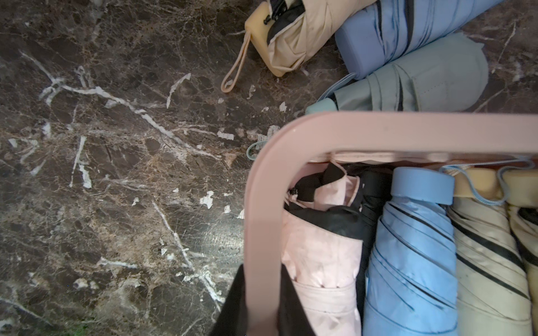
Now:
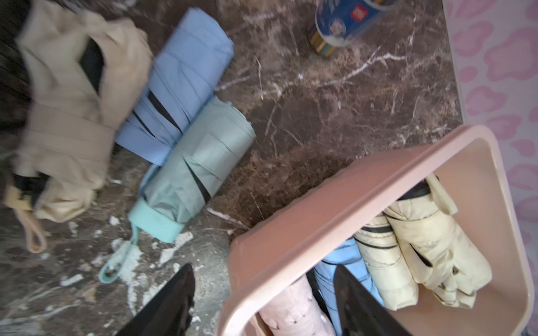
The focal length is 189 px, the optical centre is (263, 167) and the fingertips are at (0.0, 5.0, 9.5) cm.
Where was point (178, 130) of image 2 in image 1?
[405, 46]
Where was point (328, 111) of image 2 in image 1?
out of view
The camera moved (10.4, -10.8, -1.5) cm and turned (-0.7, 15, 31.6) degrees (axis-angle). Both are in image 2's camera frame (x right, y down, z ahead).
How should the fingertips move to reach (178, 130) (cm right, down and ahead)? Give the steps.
Match in image 1: (405, 46)
Lens distortion: small
Without the rotation = (405, 46) rotated by (0.7, -15, -31.6) degrees = (269, 16)
Shift in y = 16 - 130 = -114 px
Pixels from centre = 16 - 167 = -151 px
Depth = (focal length * move down - pixels from centre * move ahead) / shift = (189 * (-10.8) - (-151) * (-1.5)) / (-114) = (-2041.2 - 226.5) / (-114) = -2267.7 / (-114) = 19.9 cm
Right of the camera: about -9.0 cm
Down from the camera: about -3.7 cm
From the fingertips = (right, down, depth) - fingertips = (-9.0, -3.7, 19.9) - (0.0, 5.0, 9.5) = (-9.0, -8.7, 10.4) cm
Between the fingers? no
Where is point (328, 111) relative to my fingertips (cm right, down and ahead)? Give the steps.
Match in image 1: out of view, so can't triangulate
Estimated depth: about 29.5 cm
Right of the camera: about 10.2 cm
Down from the camera: about -8.2 cm
From the fingertips = (right, down, depth) - fingertips = (10.2, -8.2, 29.5) - (0.0, 5.0, 9.5) = (10.2, -13.2, 20.0) cm
Between the fingers? no
